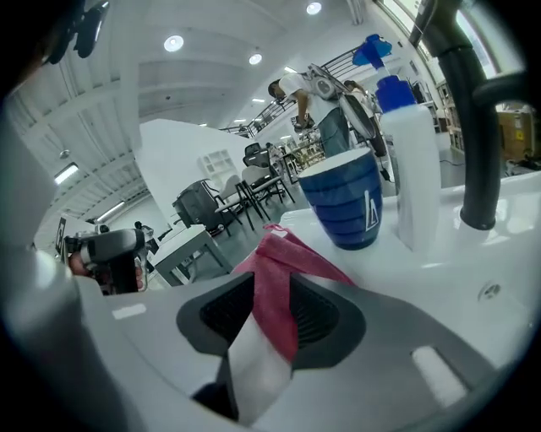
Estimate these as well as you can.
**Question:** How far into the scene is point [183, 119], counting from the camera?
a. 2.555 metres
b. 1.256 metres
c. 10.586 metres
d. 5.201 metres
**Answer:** d

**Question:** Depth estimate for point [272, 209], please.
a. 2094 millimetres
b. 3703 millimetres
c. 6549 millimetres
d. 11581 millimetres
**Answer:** a

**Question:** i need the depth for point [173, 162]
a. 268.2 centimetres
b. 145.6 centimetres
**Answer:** a

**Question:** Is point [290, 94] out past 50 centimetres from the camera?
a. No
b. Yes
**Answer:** b

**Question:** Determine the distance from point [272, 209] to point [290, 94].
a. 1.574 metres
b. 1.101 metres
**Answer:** a

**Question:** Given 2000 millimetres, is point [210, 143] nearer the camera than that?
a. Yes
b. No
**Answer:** b

